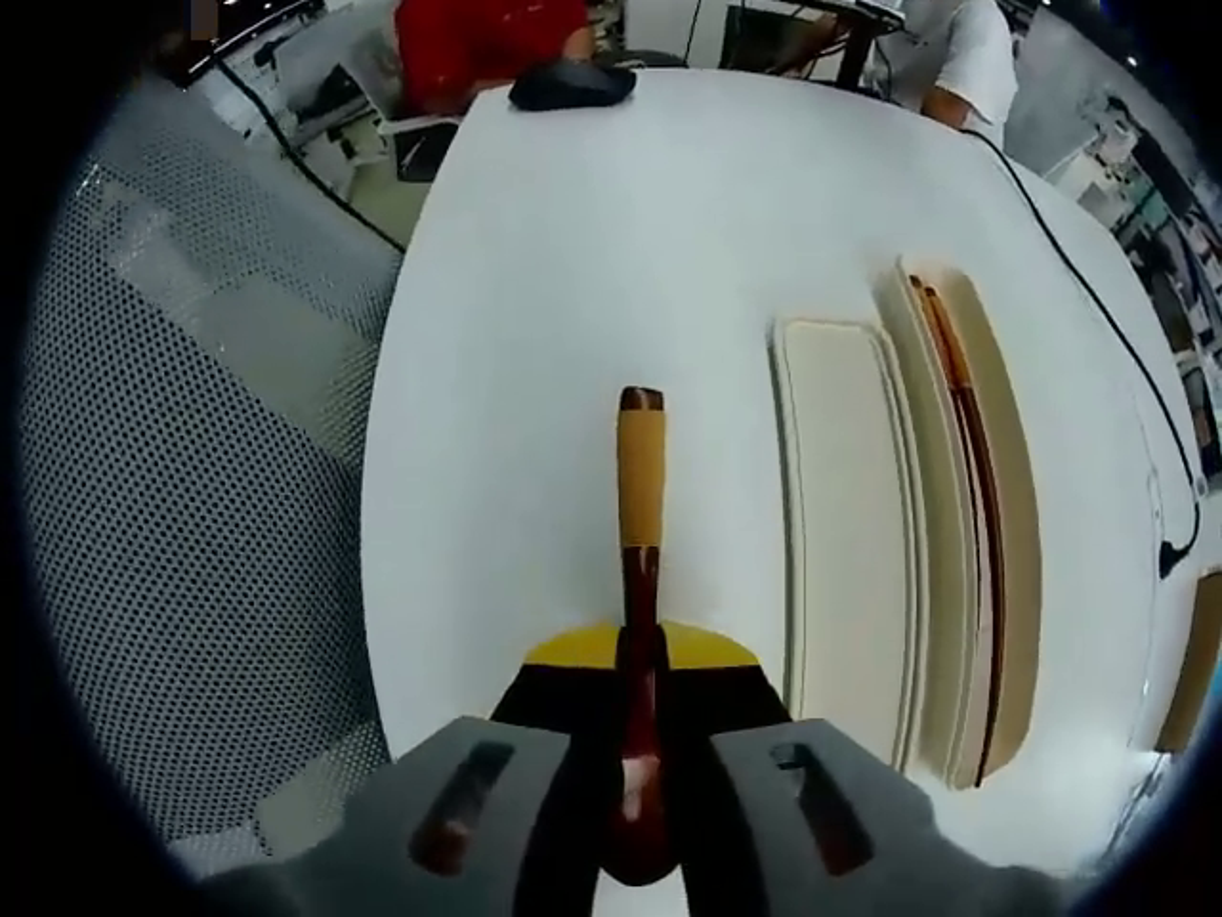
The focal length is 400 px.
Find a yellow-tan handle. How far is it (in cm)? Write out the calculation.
Position in the image: (642, 405)
Endpoints: (640, 388), (640, 547)
Apparent size = 547 - 388 = 159 px
Actual size: about 5.1 cm
Distance = focal length * actual size / apparent size = 400 * 5.1 / 159 = 12.8 cm
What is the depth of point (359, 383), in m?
0.17
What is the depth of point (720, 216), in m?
0.18
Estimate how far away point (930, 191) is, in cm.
19.3
